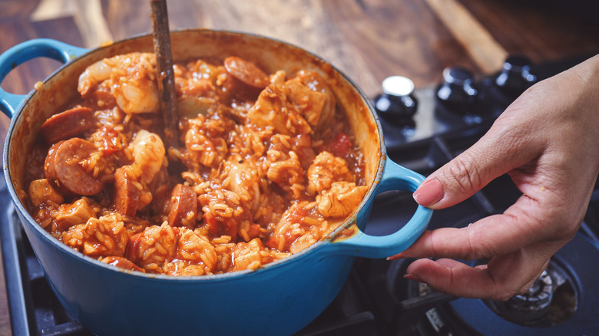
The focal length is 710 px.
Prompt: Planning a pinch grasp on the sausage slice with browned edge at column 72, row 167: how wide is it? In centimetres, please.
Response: 3.6 centimetres.

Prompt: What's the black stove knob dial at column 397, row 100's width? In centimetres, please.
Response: 3.8 centimetres.

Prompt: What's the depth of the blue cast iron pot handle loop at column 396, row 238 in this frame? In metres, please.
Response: 0.412 metres.

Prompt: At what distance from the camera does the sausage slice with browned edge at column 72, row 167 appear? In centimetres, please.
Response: 45.2 centimetres.

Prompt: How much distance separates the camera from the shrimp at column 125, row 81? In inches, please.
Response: 19.2 inches.

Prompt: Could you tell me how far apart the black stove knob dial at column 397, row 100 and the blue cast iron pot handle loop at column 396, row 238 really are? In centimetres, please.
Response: 23.8 centimetres.

